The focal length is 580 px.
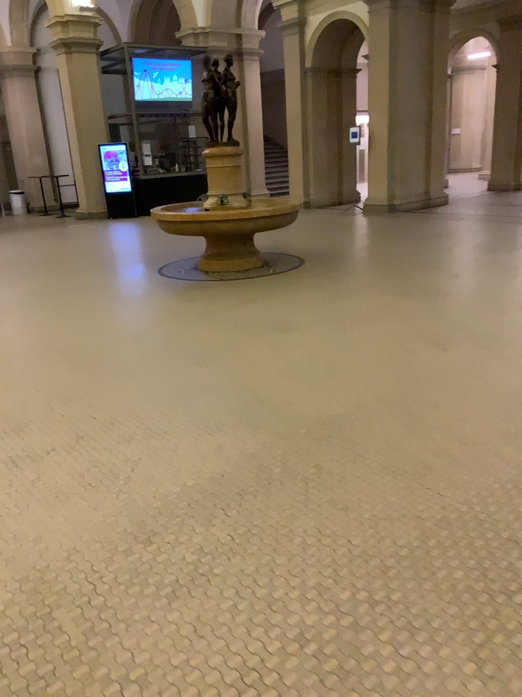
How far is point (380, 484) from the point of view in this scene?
99.4 inches

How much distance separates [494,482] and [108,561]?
63.8 inches

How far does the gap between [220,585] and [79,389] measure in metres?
2.13

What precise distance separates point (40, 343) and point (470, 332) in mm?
3408

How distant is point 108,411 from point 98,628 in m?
1.71

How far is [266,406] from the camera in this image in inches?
133

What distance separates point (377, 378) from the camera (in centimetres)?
368

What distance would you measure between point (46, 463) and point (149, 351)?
1661mm

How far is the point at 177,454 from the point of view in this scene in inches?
113

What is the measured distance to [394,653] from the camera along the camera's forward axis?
1.68 meters

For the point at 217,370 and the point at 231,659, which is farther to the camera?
the point at 217,370

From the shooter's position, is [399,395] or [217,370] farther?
[217,370]

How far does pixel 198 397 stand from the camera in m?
3.55

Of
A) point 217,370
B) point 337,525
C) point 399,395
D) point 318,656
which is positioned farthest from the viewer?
point 217,370

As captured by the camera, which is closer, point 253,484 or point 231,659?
point 231,659

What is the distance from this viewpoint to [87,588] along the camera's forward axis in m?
2.01

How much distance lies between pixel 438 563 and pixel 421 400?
1.41m

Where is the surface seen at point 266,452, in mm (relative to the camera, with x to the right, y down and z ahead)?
(33, 548, 2855)

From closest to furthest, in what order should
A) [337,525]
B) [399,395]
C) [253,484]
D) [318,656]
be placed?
[318,656]
[337,525]
[253,484]
[399,395]

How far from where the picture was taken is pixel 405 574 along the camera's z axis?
78.3 inches

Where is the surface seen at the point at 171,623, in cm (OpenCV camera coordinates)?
(-28, 90, 184)

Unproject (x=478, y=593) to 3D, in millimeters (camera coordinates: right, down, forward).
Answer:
(716, 826, 1893)

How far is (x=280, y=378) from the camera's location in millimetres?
3770
